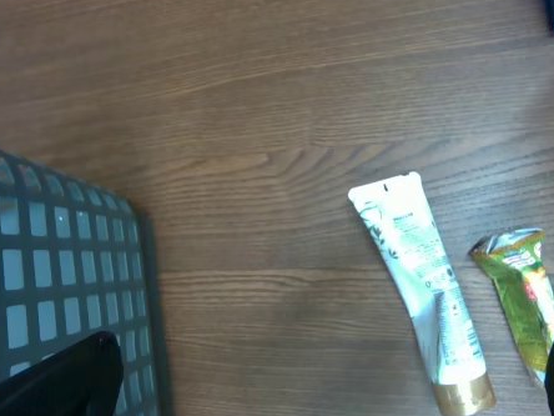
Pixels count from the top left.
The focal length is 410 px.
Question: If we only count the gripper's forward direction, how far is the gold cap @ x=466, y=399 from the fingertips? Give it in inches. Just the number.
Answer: 6.1

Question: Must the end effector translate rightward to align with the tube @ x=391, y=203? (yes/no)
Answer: yes

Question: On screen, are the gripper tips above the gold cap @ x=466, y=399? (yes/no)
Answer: yes

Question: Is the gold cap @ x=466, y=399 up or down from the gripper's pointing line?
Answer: down

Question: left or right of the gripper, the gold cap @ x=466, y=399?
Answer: right

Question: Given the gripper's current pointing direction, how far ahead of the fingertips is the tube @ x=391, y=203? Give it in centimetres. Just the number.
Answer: 26.9

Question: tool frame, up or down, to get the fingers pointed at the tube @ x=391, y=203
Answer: down

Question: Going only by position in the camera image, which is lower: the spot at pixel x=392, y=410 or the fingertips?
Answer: the spot at pixel x=392, y=410

